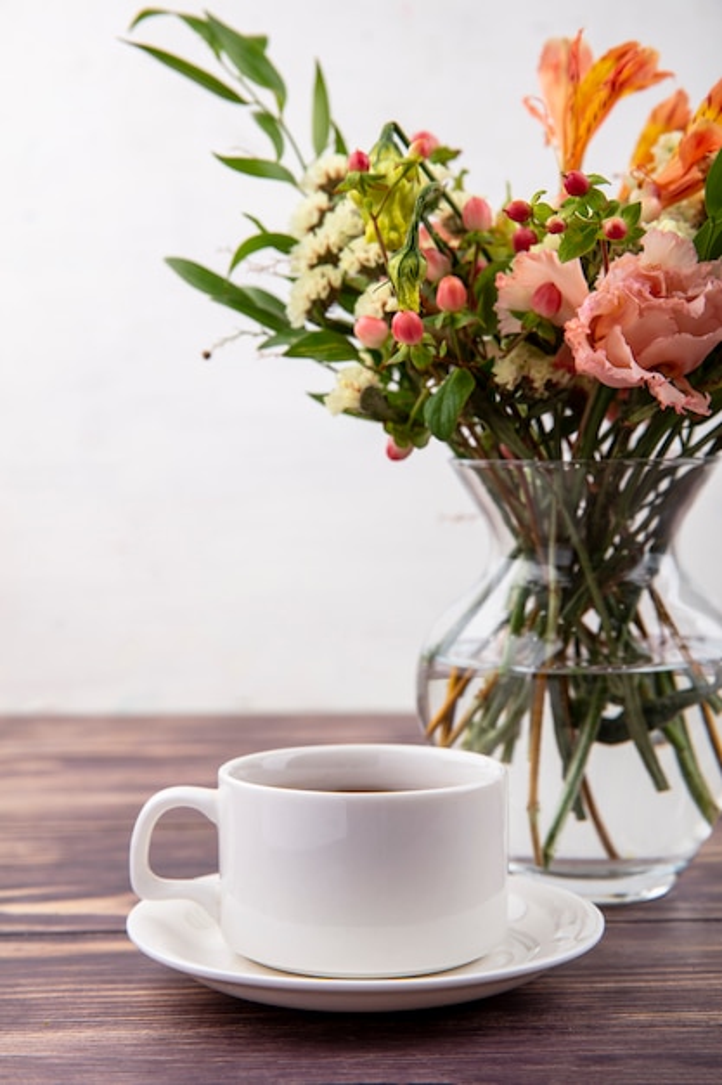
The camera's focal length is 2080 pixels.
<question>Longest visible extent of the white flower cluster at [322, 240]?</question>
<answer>0.061 m.</answer>
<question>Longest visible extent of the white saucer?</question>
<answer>0.137 m.</answer>
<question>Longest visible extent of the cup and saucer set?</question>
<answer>0.139 m.</answer>
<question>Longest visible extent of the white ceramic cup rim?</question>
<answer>0.092 m.</answer>
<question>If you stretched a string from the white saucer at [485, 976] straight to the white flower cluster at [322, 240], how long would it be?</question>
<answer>0.270 m.</answer>
